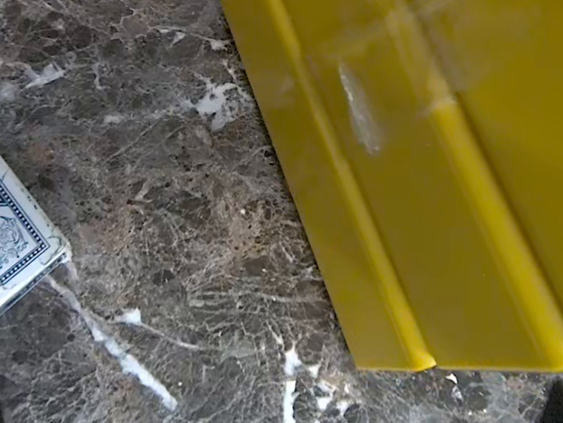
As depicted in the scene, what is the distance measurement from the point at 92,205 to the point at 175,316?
0.065 meters

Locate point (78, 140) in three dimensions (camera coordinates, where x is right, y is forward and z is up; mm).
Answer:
(-105, 281, 35)

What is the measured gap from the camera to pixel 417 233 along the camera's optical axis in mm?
204

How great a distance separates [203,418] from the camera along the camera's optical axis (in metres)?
0.270

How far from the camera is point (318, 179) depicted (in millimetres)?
262

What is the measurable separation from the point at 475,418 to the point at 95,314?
19.3 centimetres

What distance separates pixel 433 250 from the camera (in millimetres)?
198

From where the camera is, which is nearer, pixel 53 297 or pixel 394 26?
pixel 394 26

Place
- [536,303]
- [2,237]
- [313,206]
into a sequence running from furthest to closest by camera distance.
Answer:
[313,206] > [2,237] > [536,303]

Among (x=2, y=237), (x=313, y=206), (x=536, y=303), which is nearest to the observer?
(x=536, y=303)

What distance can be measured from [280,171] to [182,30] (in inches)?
3.78

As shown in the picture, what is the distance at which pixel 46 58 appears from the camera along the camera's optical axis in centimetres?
28.6

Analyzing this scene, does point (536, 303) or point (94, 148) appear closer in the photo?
point (536, 303)

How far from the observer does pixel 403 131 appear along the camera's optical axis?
188 millimetres

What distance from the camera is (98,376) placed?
0.858ft

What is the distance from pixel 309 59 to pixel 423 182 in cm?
7.7

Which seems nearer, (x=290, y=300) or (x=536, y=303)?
(x=536, y=303)

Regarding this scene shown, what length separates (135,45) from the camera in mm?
300

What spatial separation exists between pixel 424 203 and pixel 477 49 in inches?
2.35

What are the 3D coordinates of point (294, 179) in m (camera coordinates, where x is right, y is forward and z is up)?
(0.006, 0.290, 0.018)

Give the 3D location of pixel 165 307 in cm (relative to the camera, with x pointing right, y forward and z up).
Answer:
(-5.5, 27.4, -4.0)

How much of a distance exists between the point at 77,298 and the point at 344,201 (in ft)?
0.427

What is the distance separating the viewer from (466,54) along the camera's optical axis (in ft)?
0.492
